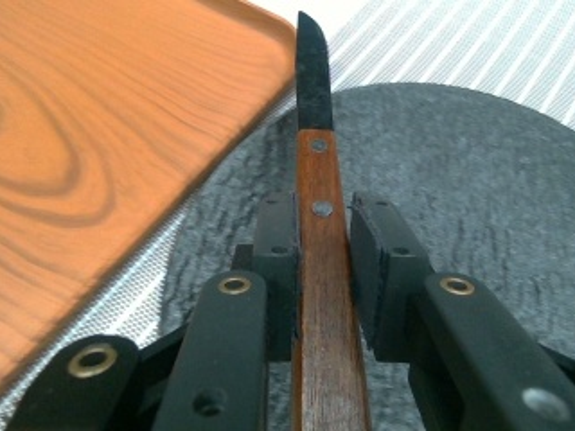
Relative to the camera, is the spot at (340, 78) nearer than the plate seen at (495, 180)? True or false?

False.

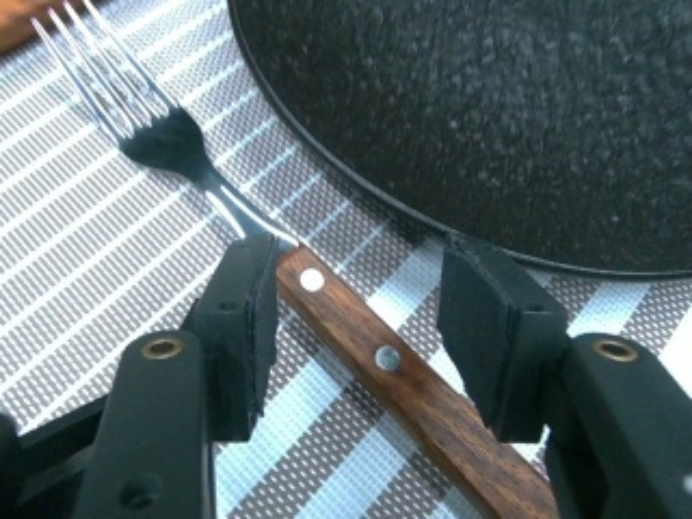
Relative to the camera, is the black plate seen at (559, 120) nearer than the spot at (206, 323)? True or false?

False.

